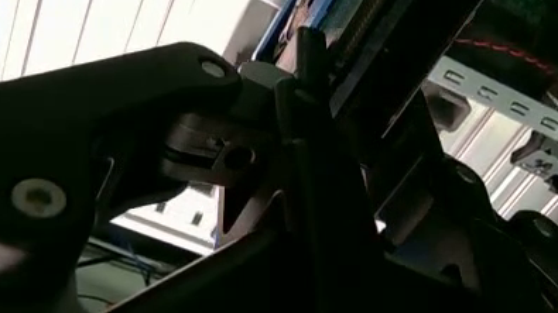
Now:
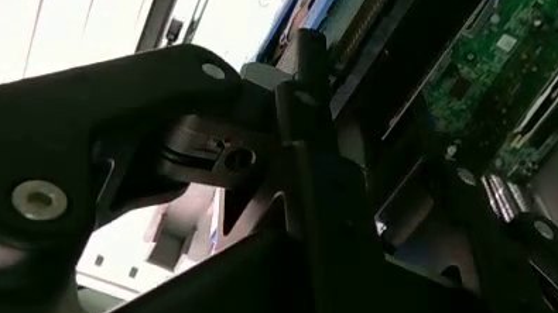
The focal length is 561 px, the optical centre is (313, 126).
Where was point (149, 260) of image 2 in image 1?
hidden
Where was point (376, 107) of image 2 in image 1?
moved
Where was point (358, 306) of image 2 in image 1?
on the gripper
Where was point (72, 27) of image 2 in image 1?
out of view
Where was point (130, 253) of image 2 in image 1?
hidden
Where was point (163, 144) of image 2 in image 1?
on the gripper
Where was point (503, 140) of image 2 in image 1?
out of view
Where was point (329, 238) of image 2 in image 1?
on the gripper
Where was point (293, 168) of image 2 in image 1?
on the gripper
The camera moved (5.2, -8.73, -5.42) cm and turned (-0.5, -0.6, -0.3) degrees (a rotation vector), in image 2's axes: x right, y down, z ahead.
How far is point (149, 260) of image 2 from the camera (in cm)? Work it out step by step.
Same point in image 1: hidden, so can't triangulate
Depth ≈ 56.2 cm
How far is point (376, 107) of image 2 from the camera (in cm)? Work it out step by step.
Same point in image 1: it moved, so can't triangulate
Depth ≈ 13.9 cm
